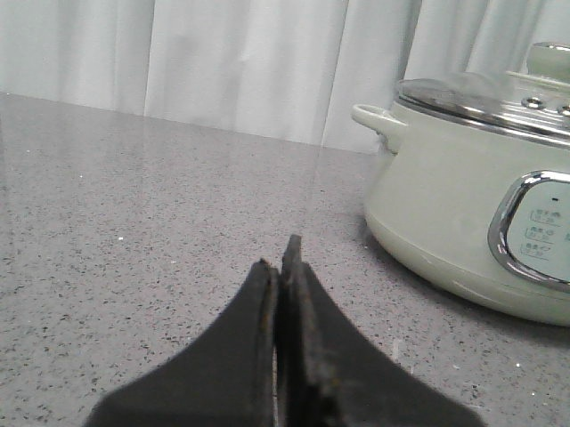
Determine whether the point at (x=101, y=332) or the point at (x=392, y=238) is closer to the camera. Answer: The point at (x=101, y=332).
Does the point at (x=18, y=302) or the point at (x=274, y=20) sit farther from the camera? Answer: The point at (x=274, y=20).
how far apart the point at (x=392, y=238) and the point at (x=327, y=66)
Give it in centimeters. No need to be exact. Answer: Around 46 centimeters.
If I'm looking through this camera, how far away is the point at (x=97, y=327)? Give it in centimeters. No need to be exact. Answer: Around 24 centimeters.
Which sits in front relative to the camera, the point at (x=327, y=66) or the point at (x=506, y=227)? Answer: The point at (x=506, y=227).
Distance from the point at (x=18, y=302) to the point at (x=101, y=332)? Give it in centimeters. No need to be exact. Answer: Around 6 centimeters.
